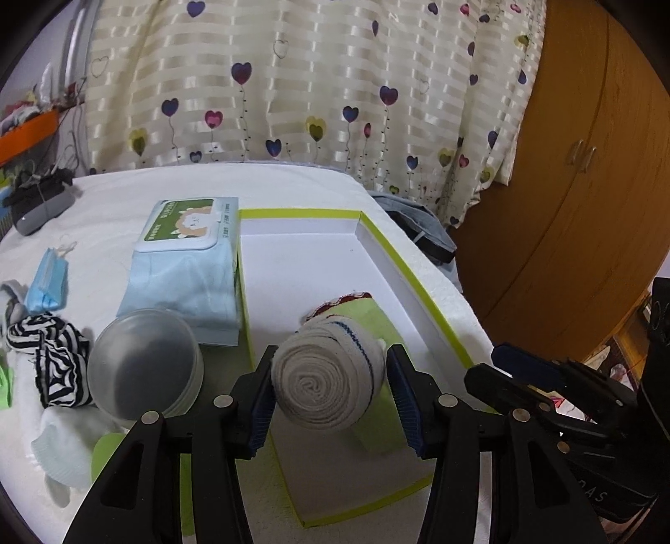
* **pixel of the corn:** can't see any corn
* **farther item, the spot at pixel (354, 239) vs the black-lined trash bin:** no black-lined trash bin visible
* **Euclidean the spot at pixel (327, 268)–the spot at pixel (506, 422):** 0.23 meters
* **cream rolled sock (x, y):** (330, 372)
